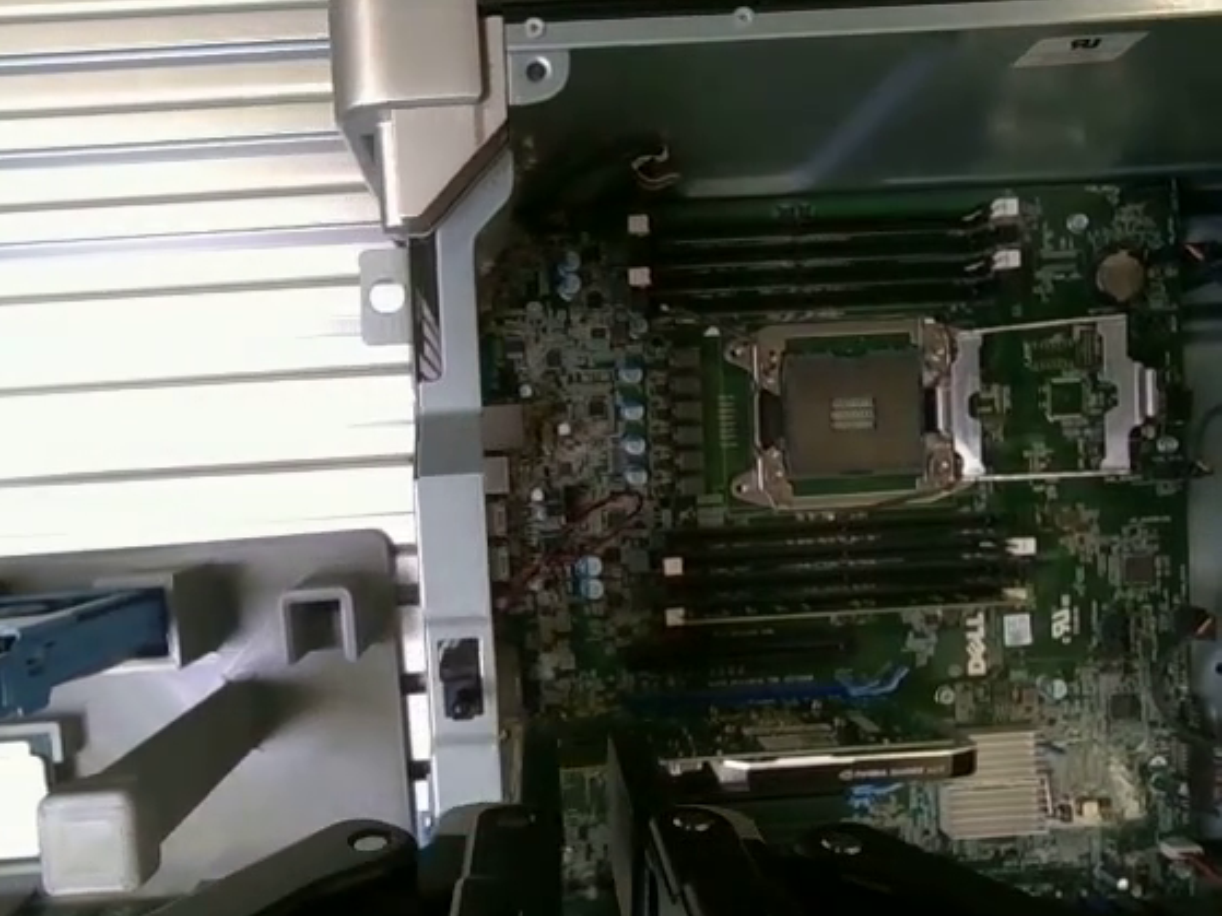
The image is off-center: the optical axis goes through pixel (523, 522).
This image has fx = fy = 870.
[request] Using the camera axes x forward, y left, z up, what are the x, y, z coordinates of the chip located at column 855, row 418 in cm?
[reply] (35.5, -13.7, 4.3)
